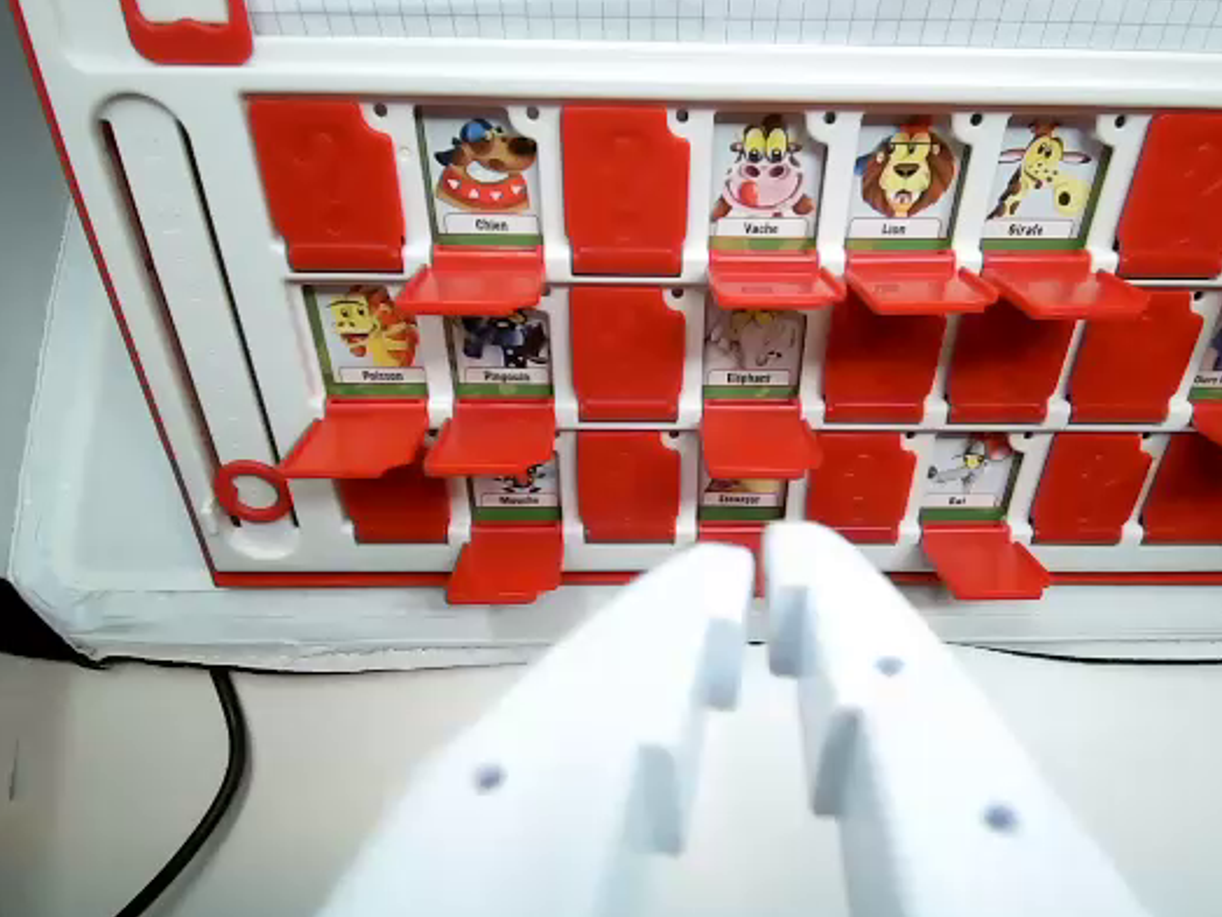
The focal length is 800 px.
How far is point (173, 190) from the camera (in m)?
0.177
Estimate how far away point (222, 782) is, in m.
0.239
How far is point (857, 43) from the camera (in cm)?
16.7
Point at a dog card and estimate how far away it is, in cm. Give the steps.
Position in the image: (476, 159)
Edges: (428, 180), (537, 174)
Span in the image = √((537 − 428)² + (180 − 174)²) = 109 px
True span ≈ 2.5 cm
Depth = focal length × true span / span in the image = 800 × 2.5 / 109 = 18.3 cm
